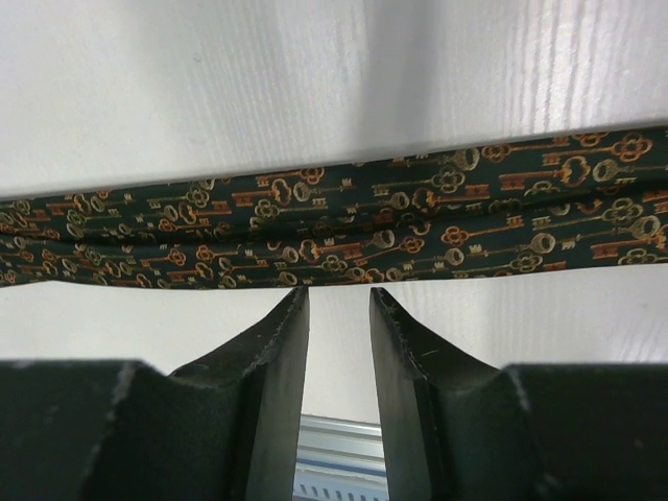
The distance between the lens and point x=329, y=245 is 7.7 inches.
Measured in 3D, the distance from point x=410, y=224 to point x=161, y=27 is 5.3 inches.
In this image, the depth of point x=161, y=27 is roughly 6.8 inches.
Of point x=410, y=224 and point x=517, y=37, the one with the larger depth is point x=410, y=224.
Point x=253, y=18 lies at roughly 6.4 inches from the camera.
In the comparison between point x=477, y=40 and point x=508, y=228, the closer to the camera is point x=477, y=40.
